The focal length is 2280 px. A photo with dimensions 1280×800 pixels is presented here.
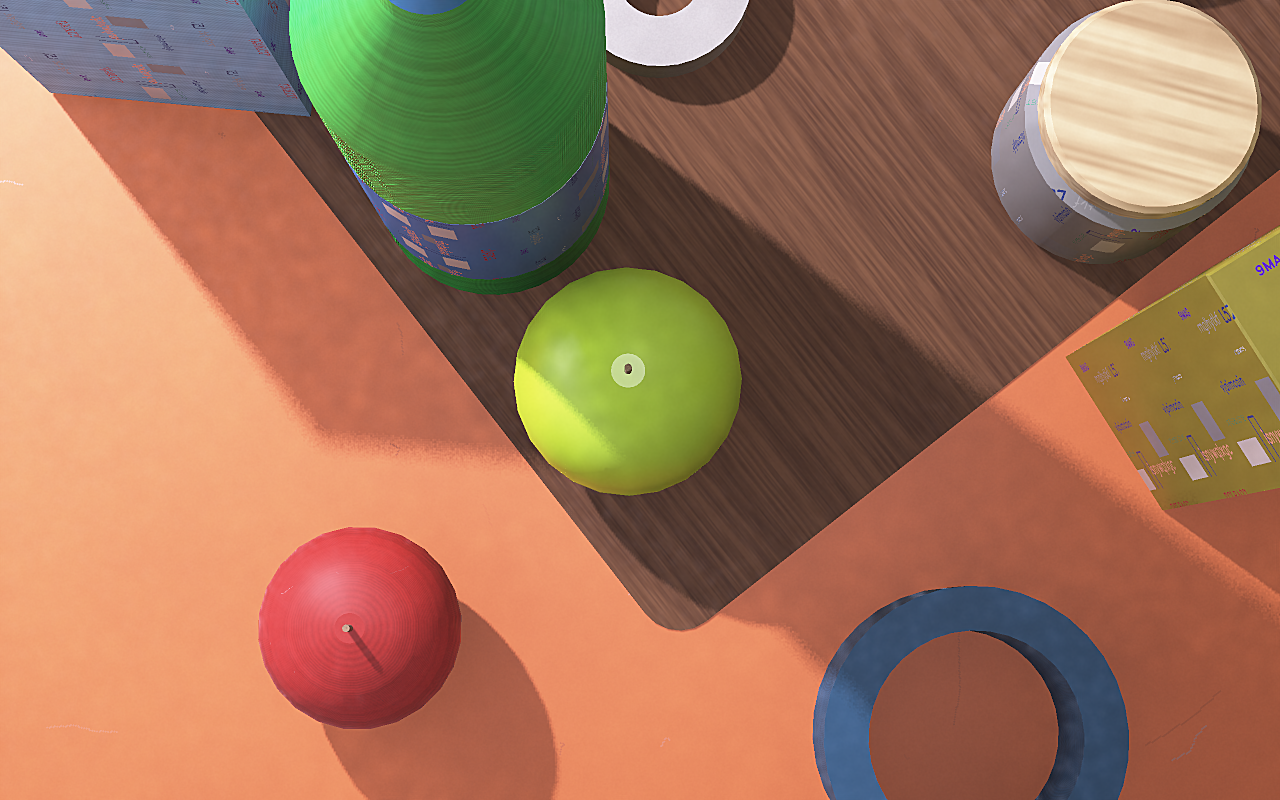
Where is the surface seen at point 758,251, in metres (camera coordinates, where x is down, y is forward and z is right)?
(-0.056, 0.863, 0.045)

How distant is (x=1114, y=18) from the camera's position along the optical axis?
773 mm

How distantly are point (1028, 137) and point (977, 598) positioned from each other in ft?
0.533

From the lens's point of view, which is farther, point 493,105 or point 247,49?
point 247,49

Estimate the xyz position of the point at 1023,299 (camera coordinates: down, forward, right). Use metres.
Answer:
(-0.038, 0.862, 0.145)

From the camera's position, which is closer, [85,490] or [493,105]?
[493,105]

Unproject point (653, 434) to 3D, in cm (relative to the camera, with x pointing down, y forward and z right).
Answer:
(1.2, 78.6, 0.5)

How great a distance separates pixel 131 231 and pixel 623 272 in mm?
196

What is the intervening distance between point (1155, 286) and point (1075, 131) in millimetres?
117

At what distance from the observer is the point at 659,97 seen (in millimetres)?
868

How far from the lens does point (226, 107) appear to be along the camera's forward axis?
86.3 centimetres

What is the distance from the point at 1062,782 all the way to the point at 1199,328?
20.8 centimetres

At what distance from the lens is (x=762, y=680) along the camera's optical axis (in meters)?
0.849

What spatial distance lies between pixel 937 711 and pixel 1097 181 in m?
0.211

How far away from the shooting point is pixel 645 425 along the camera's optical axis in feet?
2.574

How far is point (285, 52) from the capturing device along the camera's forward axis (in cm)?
79.6

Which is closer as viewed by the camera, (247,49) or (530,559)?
(247,49)

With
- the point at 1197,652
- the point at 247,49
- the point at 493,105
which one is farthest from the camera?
the point at 1197,652

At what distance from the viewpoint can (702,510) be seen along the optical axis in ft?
2.801

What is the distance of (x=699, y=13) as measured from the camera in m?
0.852

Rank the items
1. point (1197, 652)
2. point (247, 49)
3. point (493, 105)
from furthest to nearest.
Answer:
point (1197, 652) > point (247, 49) > point (493, 105)

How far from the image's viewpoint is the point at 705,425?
794 millimetres

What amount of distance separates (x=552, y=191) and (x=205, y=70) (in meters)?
0.170
